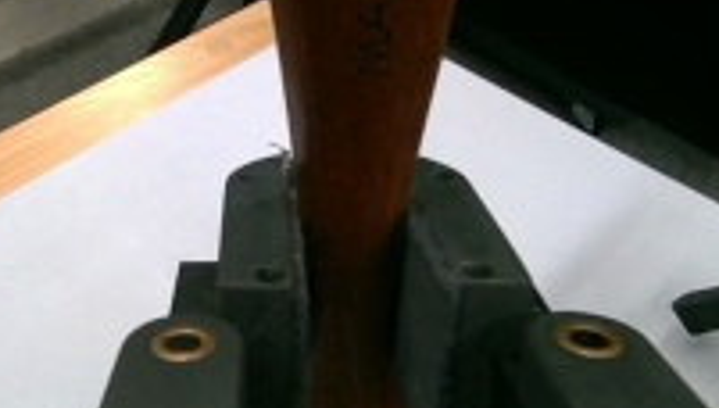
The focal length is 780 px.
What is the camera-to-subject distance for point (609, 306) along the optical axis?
478 mm

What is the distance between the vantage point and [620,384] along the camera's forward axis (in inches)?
2.70

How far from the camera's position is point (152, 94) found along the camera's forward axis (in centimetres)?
59.0

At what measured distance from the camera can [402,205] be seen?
0.302 ft

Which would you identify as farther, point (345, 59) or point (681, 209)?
point (681, 209)

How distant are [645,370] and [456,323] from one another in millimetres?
18

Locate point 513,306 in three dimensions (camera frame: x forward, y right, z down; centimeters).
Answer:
(8.1, 1.5, 1.0)

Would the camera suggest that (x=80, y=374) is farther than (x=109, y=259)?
No

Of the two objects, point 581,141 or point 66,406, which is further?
point 581,141

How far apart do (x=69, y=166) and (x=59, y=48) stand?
128.7cm

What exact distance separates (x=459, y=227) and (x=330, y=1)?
32 mm

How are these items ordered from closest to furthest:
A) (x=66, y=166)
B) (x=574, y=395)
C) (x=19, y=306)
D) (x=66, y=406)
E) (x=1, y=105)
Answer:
(x=574, y=395), (x=66, y=406), (x=19, y=306), (x=66, y=166), (x=1, y=105)

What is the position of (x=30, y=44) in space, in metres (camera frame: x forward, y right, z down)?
(1.659, -0.741, -0.359)

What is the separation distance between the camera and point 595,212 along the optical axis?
1.741 ft

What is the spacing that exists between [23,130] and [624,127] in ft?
4.356

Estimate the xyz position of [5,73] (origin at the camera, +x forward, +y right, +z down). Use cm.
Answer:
(158.4, -76.4, -28.2)

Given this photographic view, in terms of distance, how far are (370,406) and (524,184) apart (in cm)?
45.1

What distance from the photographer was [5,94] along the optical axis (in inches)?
60.49

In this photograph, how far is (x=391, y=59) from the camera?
0.077 metres

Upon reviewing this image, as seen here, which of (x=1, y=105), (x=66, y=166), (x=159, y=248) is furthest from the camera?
(x=1, y=105)

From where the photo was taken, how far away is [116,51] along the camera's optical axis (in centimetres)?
168.0

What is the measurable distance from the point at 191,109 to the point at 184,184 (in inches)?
3.17

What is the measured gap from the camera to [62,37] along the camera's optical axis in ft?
5.532
